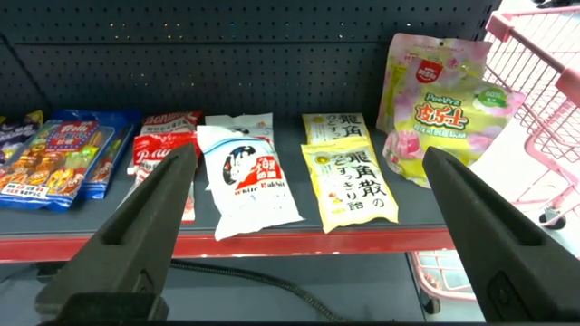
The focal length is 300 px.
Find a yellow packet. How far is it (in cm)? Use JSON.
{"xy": [349, 181], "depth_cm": 48.4}
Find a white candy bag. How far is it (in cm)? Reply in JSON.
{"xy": [249, 177], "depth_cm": 45.8}
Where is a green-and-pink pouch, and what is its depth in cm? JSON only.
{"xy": [445, 118], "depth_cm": 43.9}
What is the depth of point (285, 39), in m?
0.509
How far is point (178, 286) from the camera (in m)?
0.726
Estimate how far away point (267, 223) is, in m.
0.429
